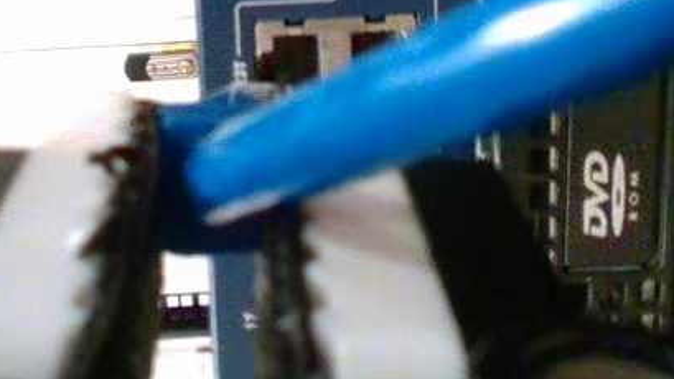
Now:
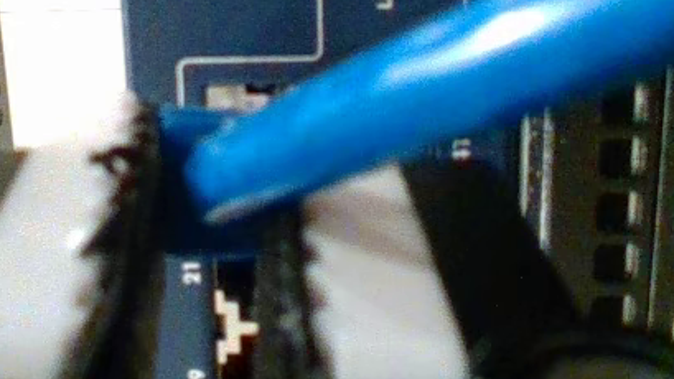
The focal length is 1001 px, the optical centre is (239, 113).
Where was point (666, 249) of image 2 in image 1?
[577, 117]
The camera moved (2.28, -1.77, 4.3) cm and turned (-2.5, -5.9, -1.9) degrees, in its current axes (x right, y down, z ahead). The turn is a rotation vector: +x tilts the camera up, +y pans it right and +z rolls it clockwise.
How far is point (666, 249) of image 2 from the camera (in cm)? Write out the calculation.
Match in image 1: (577, 117)
Lens distortion: small
Corrected for the turn = (577, 117) rotated by (2.5, 5.9, 1.9) degrees = (697, 86)
Parallax in y = 86 − 249 = -163 px
Pixels from centre = 86 − 113 = -27 px
Depth = (focal length × move down − pixels from centre × move ahead) / parallax = (1001 × (-1.77) − (-27) × 4.3) / (-163) = (-1771.77 − (-116.1)) / (-163) = -1655.67 / (-163) = 10.2 cm
